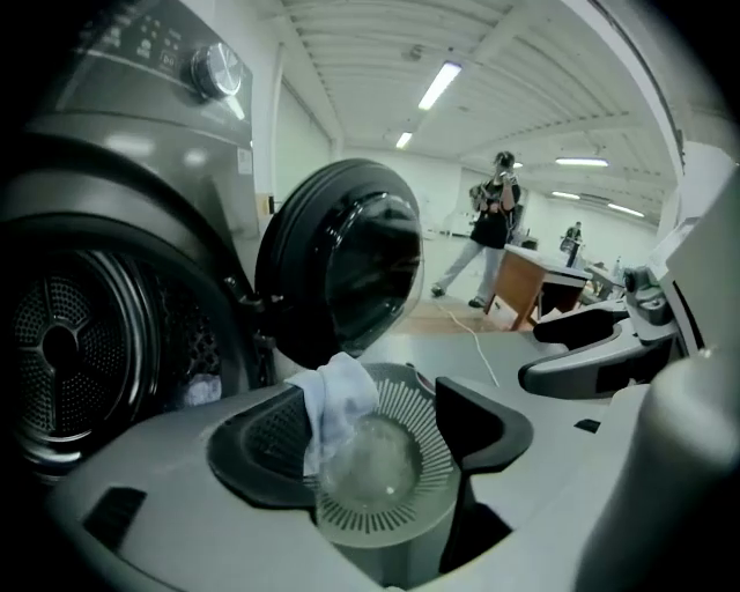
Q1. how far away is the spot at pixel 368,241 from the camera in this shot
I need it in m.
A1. 0.29 meters.

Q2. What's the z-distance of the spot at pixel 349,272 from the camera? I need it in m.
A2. 0.28 meters.

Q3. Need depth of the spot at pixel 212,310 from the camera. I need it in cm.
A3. 16 centimeters.

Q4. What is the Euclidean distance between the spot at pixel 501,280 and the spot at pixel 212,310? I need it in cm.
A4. 148 centimeters.

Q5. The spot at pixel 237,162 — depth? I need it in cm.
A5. 15 centimeters.

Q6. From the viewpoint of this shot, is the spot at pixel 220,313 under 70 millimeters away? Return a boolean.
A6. False

